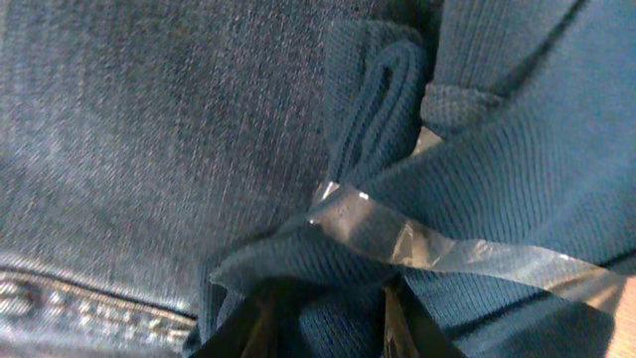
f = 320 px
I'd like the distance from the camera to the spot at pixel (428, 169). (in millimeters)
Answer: About 84 millimeters from the camera.
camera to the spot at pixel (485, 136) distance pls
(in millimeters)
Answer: It's roughly 83 millimeters from the lens.
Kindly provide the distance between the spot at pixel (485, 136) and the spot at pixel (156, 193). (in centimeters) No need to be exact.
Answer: 9 centimeters
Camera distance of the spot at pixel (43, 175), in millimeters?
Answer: Around 86 millimeters.
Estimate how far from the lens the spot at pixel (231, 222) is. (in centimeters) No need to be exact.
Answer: The depth is 10 centimeters.
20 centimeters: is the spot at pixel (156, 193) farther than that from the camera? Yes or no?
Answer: No.
